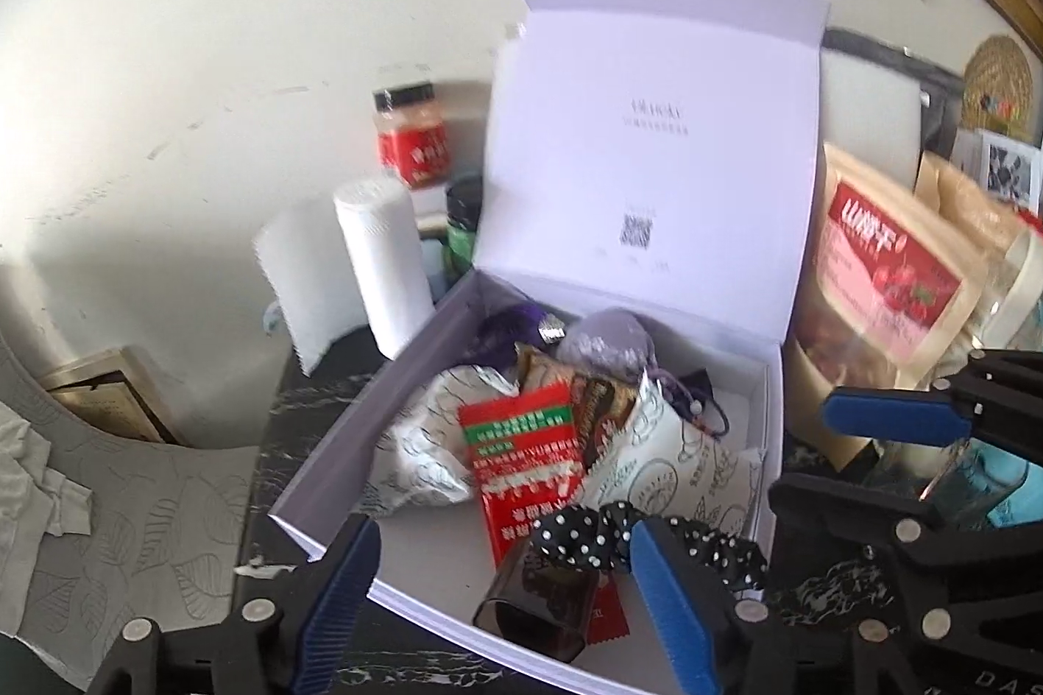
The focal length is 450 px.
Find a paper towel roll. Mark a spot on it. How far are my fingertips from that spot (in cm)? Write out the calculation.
Where the fingertips would meet: pixel (506, 513), depth ≈ 13.1 cm
Paper towel roll: pixel (380, 258), depth ≈ 28.5 cm
Forward = object depth − fingertip depth = 28.5 − 13.1 = 15.4 cm
Right of the fingertips ≈ -8.4 cm
Down from the fingertips ≈ -12.6 cm
Straight-line distance = √(forward² + right² + down²) = √(15.4² + (-8.4)² + (-12.6)²) = 21.6 cm
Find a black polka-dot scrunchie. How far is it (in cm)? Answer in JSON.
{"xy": [586, 537], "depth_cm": 17.5}
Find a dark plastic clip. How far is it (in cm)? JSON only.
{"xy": [534, 604], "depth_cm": 17.4}
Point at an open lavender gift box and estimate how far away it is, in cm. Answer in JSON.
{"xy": [336, 502], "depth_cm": 23.9}
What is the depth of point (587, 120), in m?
0.271
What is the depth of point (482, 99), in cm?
41.0
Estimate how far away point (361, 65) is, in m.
0.363
